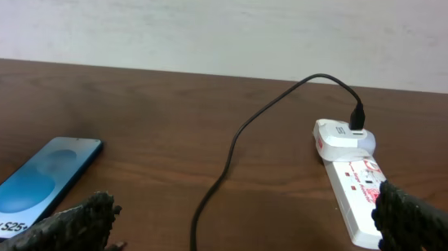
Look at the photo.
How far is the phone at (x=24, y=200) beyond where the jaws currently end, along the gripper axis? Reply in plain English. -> Roughly 14.0 cm.
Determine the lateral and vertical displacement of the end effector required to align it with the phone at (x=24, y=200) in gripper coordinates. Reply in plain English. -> Go 22.3 cm to the left and 12.0 cm down.
